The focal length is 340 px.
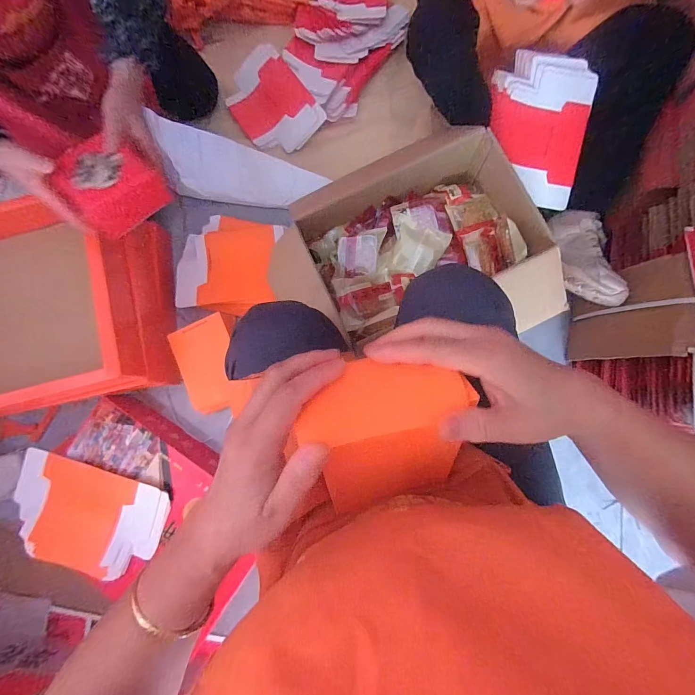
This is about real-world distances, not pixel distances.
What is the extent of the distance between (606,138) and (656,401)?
1.890 ft

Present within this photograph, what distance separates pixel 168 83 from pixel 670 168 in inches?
40.00

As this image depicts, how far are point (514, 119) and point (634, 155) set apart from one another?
0.271 m

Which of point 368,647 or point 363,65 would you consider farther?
point 363,65

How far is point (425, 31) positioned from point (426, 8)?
0.031 metres

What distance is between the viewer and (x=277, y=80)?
81.6cm

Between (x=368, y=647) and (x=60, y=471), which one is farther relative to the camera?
(x=60, y=471)

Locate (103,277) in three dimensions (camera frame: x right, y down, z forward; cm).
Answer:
(-42.5, -12.3, 59.4)

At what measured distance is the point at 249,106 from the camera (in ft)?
2.715

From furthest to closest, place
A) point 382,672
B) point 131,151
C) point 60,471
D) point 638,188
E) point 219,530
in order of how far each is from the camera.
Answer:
point 60,471 > point 638,188 > point 131,151 > point 219,530 > point 382,672

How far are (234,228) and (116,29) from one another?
16.24 inches

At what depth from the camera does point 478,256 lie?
0.666 m

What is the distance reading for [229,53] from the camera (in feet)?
2.686

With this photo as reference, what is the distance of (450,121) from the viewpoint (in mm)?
729

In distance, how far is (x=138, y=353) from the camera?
2.183ft

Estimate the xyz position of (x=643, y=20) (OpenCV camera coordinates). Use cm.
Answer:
(55.3, -60.9, 63.7)

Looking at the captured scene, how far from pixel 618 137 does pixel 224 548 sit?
101.2 centimetres

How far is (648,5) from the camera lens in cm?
62.3

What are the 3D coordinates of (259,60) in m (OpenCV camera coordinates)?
(-0.211, -0.686, 0.815)

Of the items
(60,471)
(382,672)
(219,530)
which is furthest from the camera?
(60,471)

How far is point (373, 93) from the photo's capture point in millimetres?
835

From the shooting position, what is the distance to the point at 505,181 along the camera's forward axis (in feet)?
2.096
